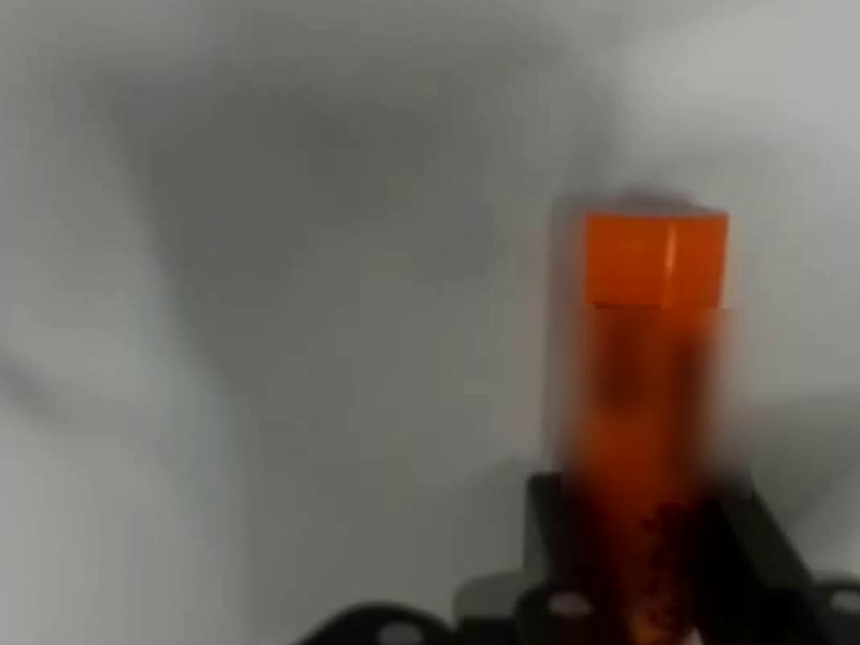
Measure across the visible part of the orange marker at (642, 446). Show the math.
Real size ~ 1.7 cm
Edge pixels: (573, 443), (706, 450)
Size in the image = sqrt((706 - 573)**2 + (450 - 443)**2) = 133 px
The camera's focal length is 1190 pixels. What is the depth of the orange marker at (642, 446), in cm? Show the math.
Distance = focal length * real size / size in the image = 1190 * 1.7 / 133 = 15.2 cm
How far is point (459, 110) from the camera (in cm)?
15.7
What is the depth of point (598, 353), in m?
0.153
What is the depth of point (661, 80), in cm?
15.6
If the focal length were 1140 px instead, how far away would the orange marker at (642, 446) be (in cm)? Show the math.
Distance = focal length * real size / size in the image = 1140 * 1.7 / 133 = 14.6 cm
